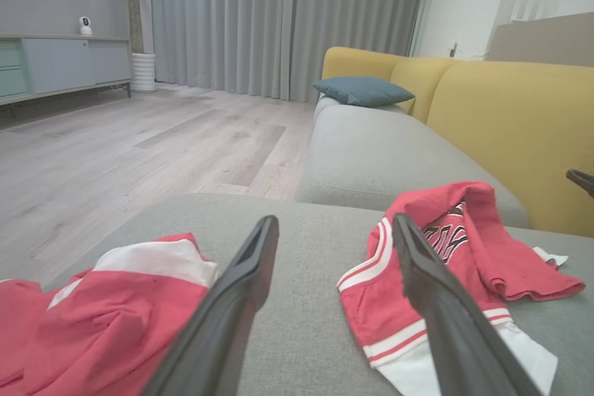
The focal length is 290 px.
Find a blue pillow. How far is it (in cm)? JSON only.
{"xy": [363, 90], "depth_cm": 167.3}
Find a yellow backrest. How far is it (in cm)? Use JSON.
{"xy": [547, 121], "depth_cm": 73.3}
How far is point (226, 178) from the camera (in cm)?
136.9
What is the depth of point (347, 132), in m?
0.99
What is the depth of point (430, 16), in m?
2.77
